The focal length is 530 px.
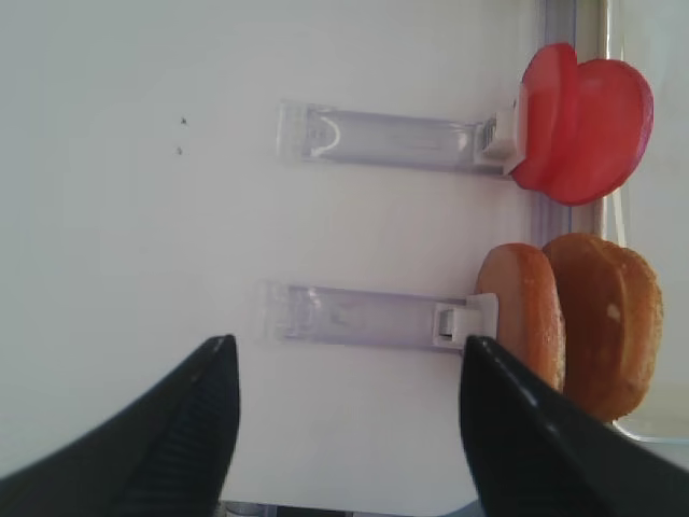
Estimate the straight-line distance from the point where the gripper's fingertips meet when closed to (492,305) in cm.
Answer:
16.7

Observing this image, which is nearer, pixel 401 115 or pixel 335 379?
pixel 335 379

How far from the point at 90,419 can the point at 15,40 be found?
0.792ft

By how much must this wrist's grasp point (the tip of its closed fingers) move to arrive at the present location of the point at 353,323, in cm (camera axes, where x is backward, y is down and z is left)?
(-20.1, 2.6, -0.4)

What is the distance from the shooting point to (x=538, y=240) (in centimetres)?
33.4

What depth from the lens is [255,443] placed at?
31.1cm

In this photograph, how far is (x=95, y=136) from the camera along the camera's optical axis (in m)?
0.332

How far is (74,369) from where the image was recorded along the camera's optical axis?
31.2 centimetres

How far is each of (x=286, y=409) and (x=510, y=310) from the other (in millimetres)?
147

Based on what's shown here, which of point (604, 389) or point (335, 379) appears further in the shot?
point (335, 379)

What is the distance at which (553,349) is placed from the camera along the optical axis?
0.226 metres

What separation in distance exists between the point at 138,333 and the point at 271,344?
0.079 m

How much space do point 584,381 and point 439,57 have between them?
0.713 ft

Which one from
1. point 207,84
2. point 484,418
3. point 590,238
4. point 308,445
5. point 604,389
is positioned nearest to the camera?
point 484,418

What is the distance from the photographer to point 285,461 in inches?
12.23

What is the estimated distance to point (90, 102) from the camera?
1.100ft

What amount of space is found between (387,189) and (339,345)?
102 mm

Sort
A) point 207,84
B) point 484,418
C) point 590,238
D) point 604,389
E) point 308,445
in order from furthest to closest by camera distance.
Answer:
point 207,84, point 308,445, point 590,238, point 604,389, point 484,418

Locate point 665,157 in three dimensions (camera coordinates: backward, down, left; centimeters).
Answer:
(-34.6, -5.0, -20.8)

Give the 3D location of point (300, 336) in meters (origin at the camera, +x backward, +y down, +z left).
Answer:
(-0.319, 0.062, 0.027)

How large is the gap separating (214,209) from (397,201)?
11.5 cm

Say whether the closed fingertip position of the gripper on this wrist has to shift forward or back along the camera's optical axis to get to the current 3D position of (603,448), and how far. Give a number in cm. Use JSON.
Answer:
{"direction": "back", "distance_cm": 4.8}

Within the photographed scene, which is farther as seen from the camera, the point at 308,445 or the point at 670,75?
the point at 670,75

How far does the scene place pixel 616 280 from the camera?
0.785 ft

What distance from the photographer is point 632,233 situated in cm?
33.9

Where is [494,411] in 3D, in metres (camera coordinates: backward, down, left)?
(-0.096, 0.032, -0.027)

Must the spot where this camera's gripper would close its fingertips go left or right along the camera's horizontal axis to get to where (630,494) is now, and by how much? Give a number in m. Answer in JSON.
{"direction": "right", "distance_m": 0.032}
